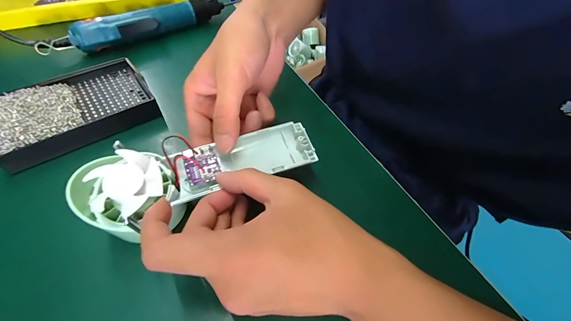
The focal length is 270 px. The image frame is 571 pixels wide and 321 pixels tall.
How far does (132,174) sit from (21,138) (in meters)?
0.135

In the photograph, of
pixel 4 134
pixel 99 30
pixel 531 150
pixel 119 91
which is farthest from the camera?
pixel 99 30

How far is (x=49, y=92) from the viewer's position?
0.908ft

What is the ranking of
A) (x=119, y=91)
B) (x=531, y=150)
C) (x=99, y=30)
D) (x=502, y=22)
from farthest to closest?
(x=99, y=30)
(x=119, y=91)
(x=531, y=150)
(x=502, y=22)

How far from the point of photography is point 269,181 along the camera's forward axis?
0.182m

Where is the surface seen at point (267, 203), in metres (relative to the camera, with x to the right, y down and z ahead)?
(-0.012, 0.028, 0.175)

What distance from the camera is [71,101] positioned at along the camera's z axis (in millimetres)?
274

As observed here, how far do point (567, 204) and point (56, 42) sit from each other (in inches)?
21.02

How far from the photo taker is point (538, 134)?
0.206 meters

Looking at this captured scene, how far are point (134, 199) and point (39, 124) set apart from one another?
0.154m

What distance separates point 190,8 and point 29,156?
0.925 feet

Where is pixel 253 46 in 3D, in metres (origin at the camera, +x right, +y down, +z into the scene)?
(-0.025, -0.092, 0.214)

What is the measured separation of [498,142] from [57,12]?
0.558m

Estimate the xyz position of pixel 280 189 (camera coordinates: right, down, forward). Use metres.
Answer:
(-0.003, 0.019, 0.176)

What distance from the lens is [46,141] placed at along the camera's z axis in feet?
0.778

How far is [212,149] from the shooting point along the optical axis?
224mm

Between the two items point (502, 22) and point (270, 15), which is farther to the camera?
point (270, 15)

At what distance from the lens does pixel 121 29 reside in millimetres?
339

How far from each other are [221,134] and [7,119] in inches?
8.13

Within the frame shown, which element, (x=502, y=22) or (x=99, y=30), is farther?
(x=99, y=30)

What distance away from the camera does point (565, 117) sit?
18.9 cm

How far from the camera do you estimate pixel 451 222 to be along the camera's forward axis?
0.331 meters

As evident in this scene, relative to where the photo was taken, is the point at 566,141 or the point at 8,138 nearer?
the point at 566,141
